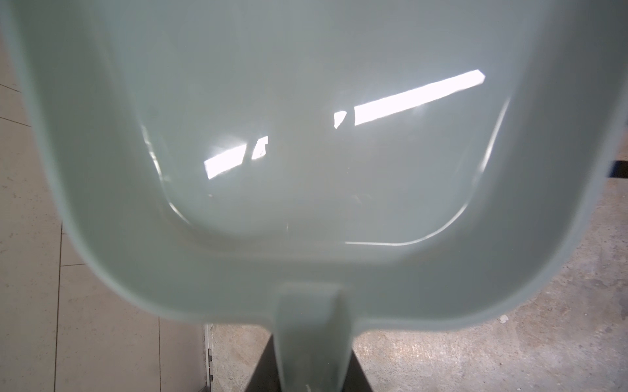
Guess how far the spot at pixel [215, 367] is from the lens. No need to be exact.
14in
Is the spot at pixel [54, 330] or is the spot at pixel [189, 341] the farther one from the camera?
the spot at pixel [189, 341]
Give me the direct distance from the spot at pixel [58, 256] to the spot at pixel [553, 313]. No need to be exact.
22in
